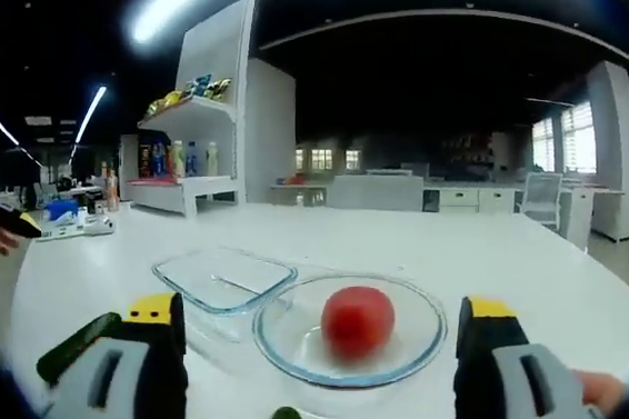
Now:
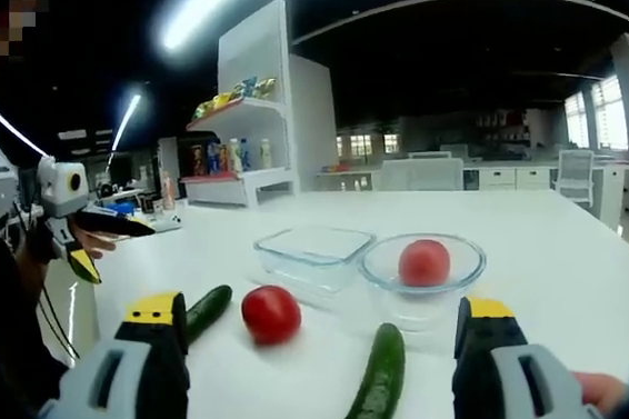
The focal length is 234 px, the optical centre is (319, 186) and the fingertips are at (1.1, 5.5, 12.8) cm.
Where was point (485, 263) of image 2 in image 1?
[445, 331]
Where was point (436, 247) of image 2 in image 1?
[375, 300]
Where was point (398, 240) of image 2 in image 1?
[327, 281]
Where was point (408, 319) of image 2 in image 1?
[320, 399]
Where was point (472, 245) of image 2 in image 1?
[428, 298]
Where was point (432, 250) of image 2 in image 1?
[370, 305]
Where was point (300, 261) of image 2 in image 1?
[194, 302]
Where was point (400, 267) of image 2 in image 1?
[323, 321]
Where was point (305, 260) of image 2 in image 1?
[199, 302]
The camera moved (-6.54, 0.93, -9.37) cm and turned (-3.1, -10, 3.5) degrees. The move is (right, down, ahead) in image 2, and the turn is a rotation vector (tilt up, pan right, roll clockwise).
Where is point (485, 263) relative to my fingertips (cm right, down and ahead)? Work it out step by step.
Match in image 1: (445, 331)
Lens distortion: too large to triangulate
Depth ≈ 21.4 cm
Right of the camera ≈ 19.5 cm
Down from the camera ≈ 9.1 cm
From the fingertips = (right, down, depth) − fingertips = (19.5, 9.1, 21.4) − (1.1, 5.5, 12.8) = (18.4, 3.6, 8.6) cm
Between the fingers? no
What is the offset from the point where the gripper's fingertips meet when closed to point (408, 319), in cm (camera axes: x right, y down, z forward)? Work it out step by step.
Match in image 1: (320, 399)
Lens distortion: too large to triangulate
Depth ≈ 23.6 cm
Right of the camera ≈ 10.8 cm
Down from the camera ≈ 16.1 cm
From the fingertips = (right, down, depth) − fingertips = (10.8, 16.1, 23.6) − (1.1, 5.5, 12.8) = (9.7, 10.6, 10.8) cm
Between the fingers? no
